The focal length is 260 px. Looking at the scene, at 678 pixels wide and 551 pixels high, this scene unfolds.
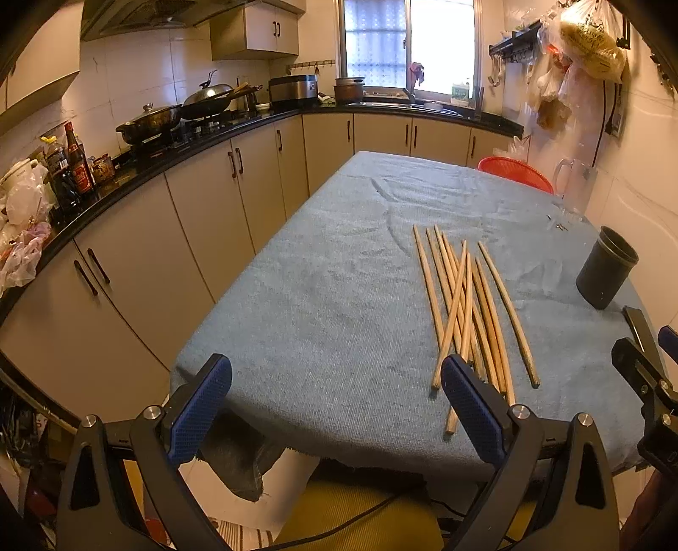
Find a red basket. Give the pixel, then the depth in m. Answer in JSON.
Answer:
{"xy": [515, 173], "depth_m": 0.873}

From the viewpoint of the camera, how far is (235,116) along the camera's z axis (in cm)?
142.3

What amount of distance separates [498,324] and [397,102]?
2011 millimetres

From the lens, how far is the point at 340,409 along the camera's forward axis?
0.180 m

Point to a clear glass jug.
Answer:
(574, 191)

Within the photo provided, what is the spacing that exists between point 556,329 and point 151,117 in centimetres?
130.3

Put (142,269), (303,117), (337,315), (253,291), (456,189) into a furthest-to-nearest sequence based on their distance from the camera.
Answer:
(303,117) > (142,269) > (456,189) > (253,291) > (337,315)

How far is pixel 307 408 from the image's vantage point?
181 millimetres

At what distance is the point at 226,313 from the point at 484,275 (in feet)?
0.995

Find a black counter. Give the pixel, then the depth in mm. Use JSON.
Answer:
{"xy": [168, 162], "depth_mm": 684}

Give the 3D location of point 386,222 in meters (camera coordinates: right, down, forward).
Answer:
(0.075, -0.091, 0.381)

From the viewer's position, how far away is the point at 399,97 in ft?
5.307

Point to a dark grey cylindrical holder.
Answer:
(606, 268)

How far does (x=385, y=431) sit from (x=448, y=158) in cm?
164.9

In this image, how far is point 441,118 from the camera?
1238mm

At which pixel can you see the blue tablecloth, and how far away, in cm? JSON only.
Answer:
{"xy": [318, 297], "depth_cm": 27.0}

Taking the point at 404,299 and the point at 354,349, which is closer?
the point at 354,349

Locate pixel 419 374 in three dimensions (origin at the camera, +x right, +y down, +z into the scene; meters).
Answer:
(0.069, 0.076, 0.199)

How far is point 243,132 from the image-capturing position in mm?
1016

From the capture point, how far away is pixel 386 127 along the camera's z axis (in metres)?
1.390

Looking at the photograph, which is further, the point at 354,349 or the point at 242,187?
the point at 242,187

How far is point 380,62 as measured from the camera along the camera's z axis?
1.563m
